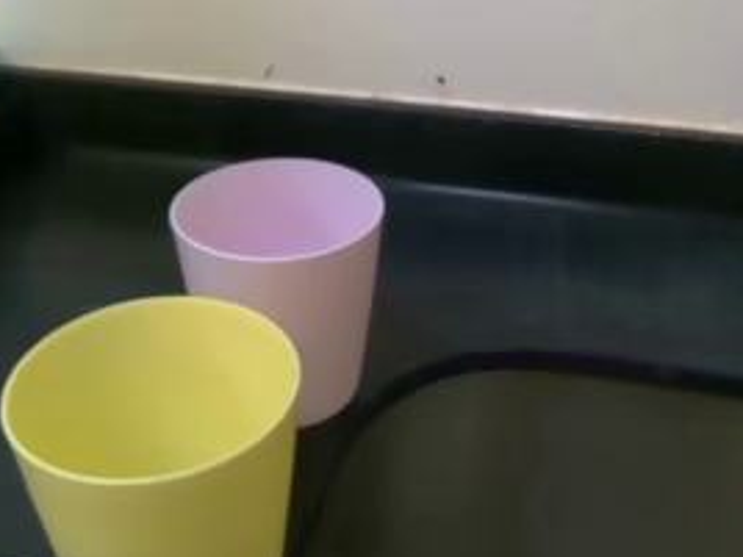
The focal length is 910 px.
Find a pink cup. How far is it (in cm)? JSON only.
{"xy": [278, 217], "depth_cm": 35.1}
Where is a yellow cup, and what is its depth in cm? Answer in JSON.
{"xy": [153, 392], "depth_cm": 26.8}
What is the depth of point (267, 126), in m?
0.509
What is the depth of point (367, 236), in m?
0.307
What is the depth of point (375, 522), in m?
0.343
